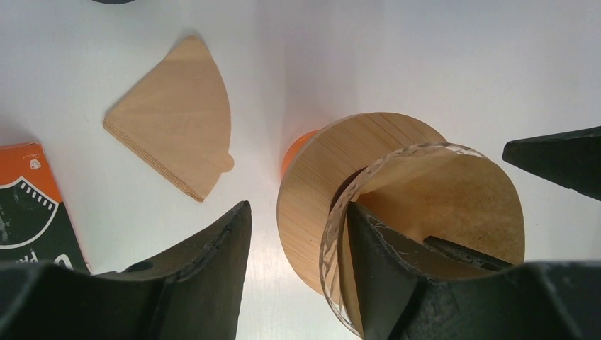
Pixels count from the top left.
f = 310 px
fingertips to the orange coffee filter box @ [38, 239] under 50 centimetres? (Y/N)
Y.
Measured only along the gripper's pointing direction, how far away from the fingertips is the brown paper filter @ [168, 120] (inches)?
5.4 inches.
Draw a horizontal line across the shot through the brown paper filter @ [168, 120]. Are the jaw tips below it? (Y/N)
Y.
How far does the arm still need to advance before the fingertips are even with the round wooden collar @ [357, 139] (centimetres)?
4.1 centimetres.
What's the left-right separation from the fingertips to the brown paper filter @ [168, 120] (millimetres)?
Left: 123 millimetres.
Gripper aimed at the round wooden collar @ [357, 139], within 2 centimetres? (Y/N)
N.
